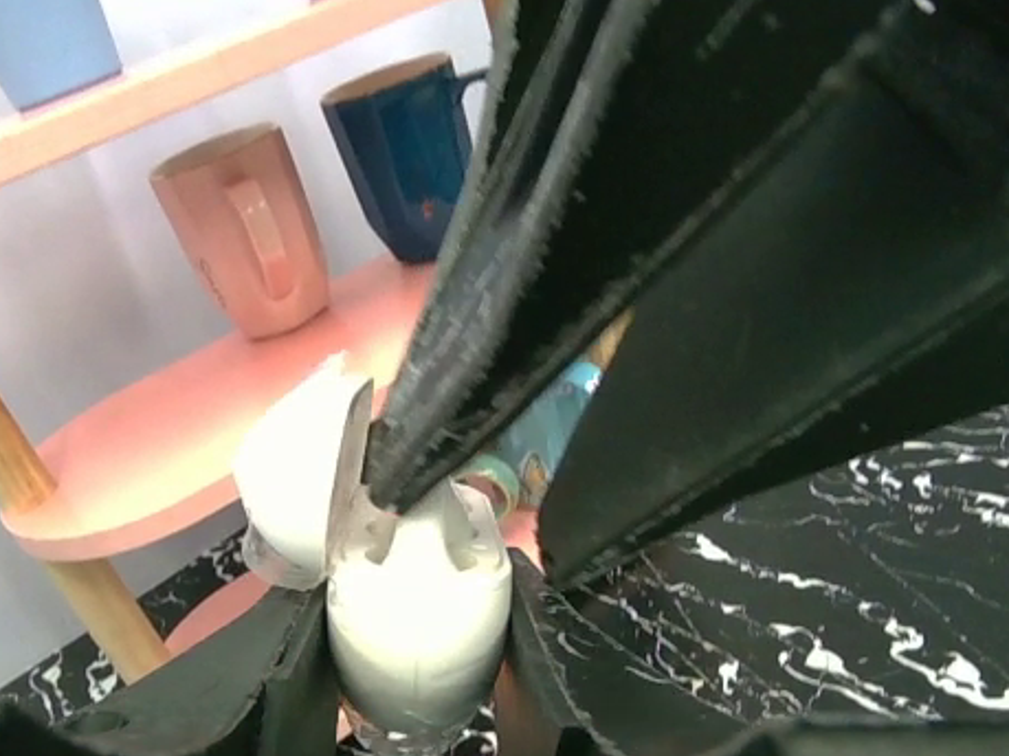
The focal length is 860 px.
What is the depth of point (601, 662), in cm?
9.4
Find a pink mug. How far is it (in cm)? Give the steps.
Location: (231, 196)
Endpoints: (210, 139), (281, 330)
Span in pixels = √((281 − 210)² + (330 − 139)²) = 204 px
Real span ≈ 11.5 cm
Depth = focal length × real span / span in pixels = 860 × 11.5 / 204 = 48.5 cm
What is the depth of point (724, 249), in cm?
9.6
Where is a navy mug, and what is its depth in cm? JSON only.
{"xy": [396, 121], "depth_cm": 49.7}
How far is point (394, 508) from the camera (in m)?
0.108
